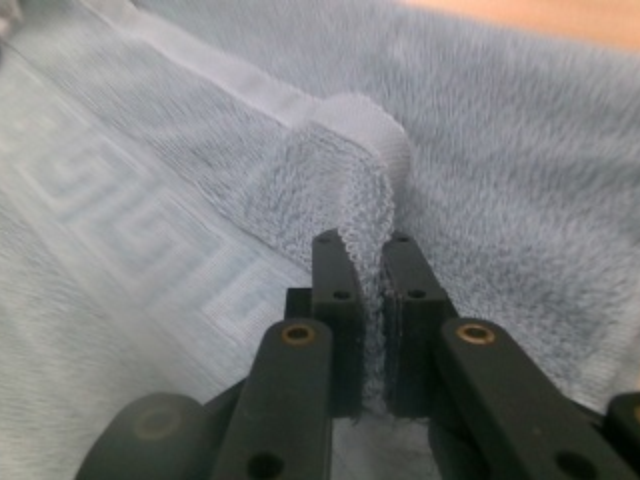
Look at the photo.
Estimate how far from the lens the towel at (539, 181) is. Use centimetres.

11.2 centimetres.

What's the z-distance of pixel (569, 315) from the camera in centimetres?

9.1 centimetres.

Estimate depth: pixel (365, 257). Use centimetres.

9.3 centimetres.

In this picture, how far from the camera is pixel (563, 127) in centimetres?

12.0 centimetres.

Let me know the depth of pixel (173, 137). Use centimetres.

16.9 centimetres.

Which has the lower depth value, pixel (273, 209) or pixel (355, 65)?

Pixel (273, 209).

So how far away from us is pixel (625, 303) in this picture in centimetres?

8.9 centimetres.

